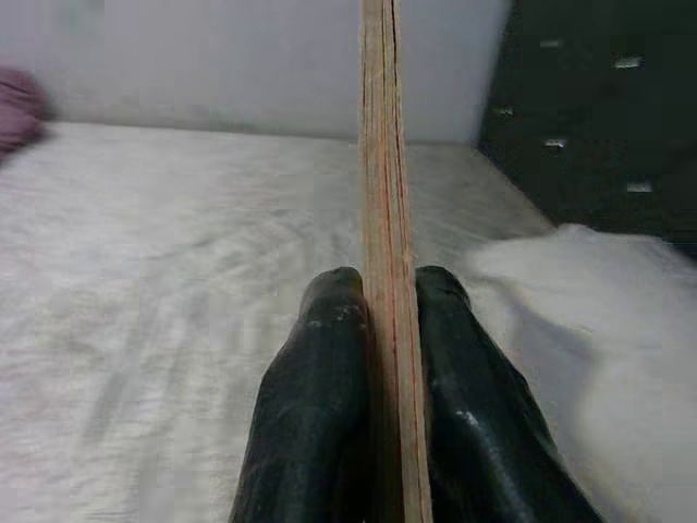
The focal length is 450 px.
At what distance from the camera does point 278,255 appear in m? about 0.808 meters
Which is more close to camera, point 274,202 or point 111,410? point 111,410
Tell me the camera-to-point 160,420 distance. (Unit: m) about 0.508 meters
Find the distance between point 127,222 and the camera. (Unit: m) about 0.855 meters
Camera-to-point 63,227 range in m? about 0.826 meters
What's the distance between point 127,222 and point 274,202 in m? about 0.294 meters
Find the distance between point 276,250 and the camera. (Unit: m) about 0.821 meters
